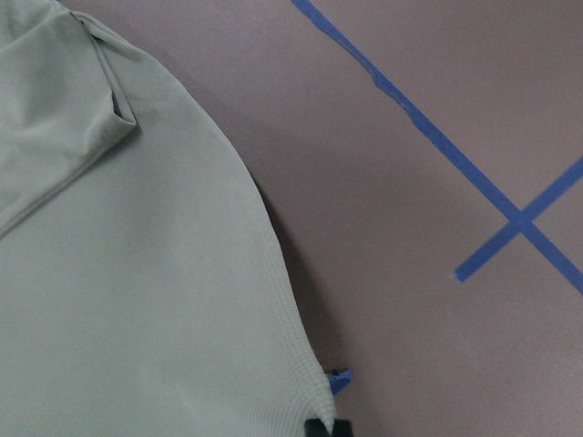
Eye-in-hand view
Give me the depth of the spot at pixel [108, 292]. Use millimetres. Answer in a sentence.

From where the picture was taken, the spot at pixel [108, 292] is about 317 mm away.

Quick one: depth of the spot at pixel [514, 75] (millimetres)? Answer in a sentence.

Seen from the camera, the spot at pixel [514, 75] lies at a depth of 301 mm.

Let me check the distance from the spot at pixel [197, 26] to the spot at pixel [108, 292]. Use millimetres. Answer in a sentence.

From the spot at pixel [197, 26] to the spot at pixel [108, 292] it is 223 mm.

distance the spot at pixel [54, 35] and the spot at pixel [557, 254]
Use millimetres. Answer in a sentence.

The spot at pixel [557, 254] lies at a distance from the spot at pixel [54, 35] of about 418 mm.

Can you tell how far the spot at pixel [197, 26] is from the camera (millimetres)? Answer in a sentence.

The range from the camera to the spot at pixel [197, 26] is 345 mm.

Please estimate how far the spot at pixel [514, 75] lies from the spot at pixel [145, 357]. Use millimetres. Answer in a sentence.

As the crow flies, the spot at pixel [514, 75] to the spot at pixel [145, 357] is 335 mm.

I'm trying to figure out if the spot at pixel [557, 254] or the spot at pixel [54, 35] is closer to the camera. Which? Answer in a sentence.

Between the spot at pixel [557, 254] and the spot at pixel [54, 35], the one closer to the camera is the spot at pixel [557, 254].

